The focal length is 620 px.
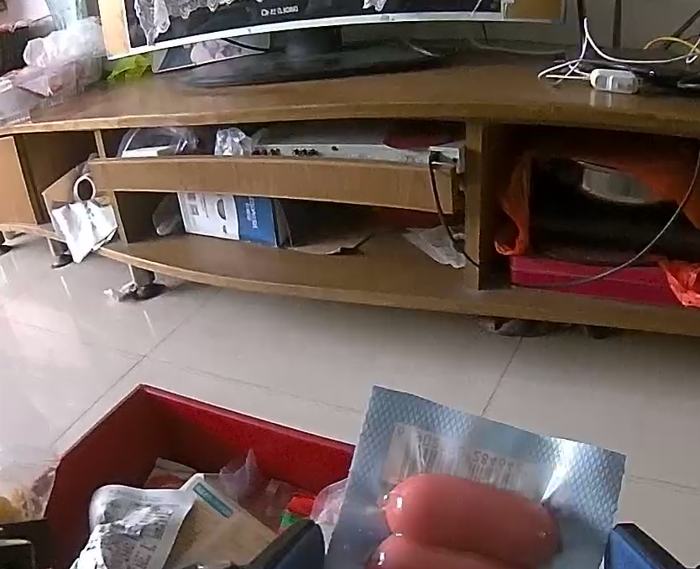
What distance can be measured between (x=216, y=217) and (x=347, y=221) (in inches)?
9.13

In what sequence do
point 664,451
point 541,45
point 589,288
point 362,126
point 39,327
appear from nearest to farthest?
point 664,451 → point 589,288 → point 362,126 → point 541,45 → point 39,327

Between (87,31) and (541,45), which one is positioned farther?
(87,31)

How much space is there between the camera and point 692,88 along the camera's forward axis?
64.4 centimetres

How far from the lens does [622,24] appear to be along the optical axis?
0.901 m

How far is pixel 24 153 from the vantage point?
1.318 metres

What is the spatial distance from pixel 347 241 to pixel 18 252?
1157 mm

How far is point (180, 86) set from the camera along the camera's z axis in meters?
1.128

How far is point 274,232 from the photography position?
1.025 metres

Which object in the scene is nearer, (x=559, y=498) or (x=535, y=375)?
(x=559, y=498)

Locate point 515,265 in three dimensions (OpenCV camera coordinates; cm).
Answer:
(21.5, -2.7, 80.4)

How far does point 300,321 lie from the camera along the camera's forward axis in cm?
105.5

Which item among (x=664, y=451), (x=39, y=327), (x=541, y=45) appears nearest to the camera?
(x=664, y=451)

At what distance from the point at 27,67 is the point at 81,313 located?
2.185 ft

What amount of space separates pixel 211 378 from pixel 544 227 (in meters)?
0.544

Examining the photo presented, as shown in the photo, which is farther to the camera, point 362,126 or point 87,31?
point 87,31

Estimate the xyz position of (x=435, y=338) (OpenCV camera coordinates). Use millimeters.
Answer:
(131, 83, 956)

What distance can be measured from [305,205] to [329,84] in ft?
0.707

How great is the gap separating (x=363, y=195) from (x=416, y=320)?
0.937 ft

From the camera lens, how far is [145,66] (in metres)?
1.439

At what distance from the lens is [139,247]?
3.787 feet

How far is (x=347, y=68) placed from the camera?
93.4cm

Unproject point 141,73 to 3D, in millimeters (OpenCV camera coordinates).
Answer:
(-524, -528, 1430)
